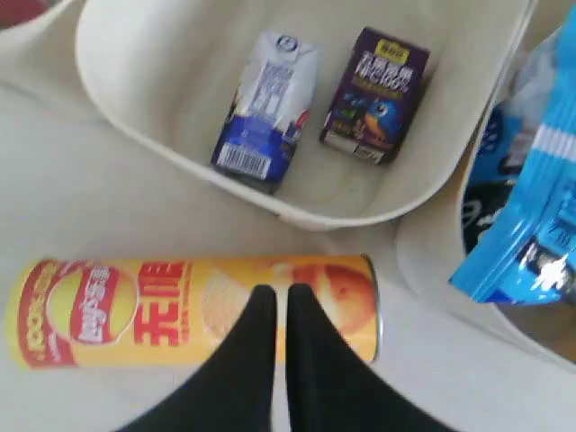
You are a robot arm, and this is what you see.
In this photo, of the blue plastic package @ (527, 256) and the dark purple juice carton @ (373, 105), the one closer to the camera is the blue plastic package.
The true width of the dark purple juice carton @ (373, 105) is 5.1 centimeters.
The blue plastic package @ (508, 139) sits 18.9 centimeters from the camera.
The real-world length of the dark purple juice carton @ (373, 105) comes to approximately 8.1 centimeters.
